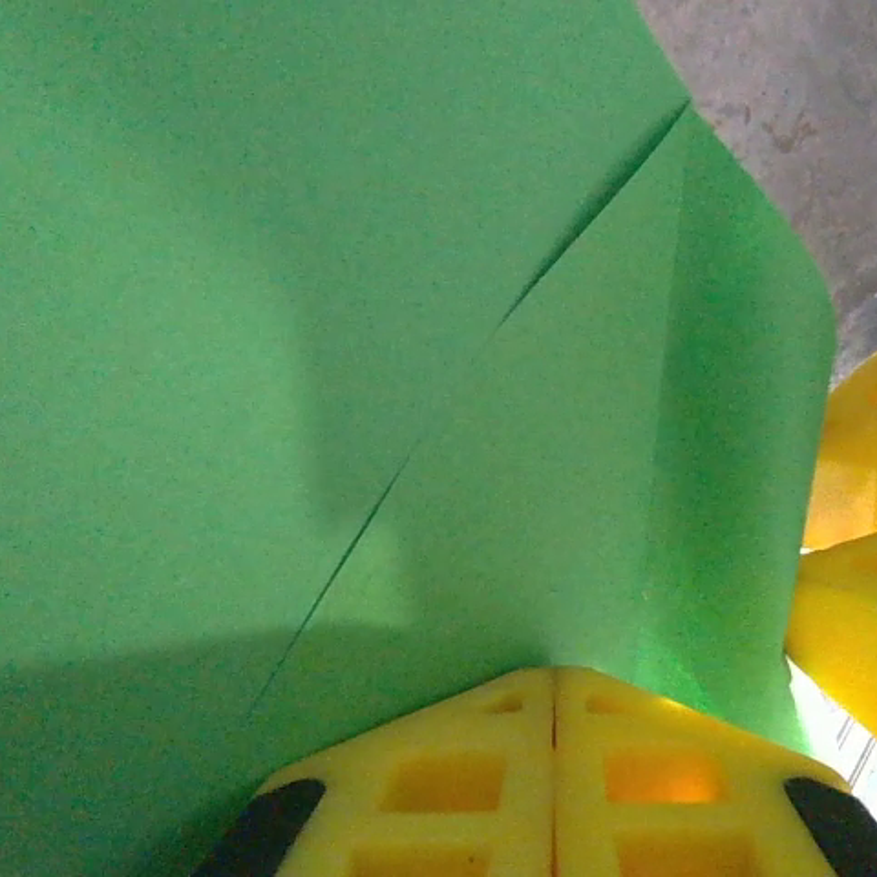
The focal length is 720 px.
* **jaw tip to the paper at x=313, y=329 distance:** 0.058 meters
